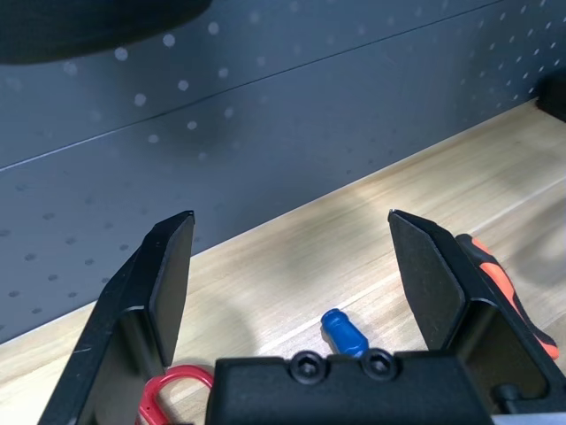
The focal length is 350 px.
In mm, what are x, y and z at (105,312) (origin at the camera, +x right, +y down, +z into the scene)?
(-39, 22, 78)

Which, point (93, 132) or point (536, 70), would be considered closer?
point (93, 132)

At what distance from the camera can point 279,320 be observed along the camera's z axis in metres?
0.24

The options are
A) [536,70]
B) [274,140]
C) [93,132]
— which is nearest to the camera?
[93,132]

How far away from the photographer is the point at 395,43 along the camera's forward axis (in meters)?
0.23

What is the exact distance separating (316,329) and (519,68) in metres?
0.31

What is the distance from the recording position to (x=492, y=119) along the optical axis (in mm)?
373

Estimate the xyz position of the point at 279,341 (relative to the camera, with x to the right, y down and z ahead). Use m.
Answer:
(0.000, 0.084, 0.229)

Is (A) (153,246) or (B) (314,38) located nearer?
(A) (153,246)

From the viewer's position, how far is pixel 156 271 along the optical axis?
0.09 meters

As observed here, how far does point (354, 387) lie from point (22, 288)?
23.6 cm

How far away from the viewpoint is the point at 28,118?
0.16 m

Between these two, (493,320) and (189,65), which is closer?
(493,320)

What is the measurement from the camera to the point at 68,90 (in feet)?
0.52

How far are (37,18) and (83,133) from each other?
2.05 inches

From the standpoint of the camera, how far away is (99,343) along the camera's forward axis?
70mm

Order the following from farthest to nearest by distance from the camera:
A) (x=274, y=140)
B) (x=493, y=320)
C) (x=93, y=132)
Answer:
(x=274, y=140) > (x=93, y=132) > (x=493, y=320)

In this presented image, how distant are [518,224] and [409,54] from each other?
164 mm

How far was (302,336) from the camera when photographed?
9.09 inches

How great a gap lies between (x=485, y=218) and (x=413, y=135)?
3.72 inches

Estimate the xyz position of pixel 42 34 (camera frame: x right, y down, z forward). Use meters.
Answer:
(-0.097, -0.073, 0.140)

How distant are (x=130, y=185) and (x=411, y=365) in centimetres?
18.8

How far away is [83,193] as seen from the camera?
0.19 m
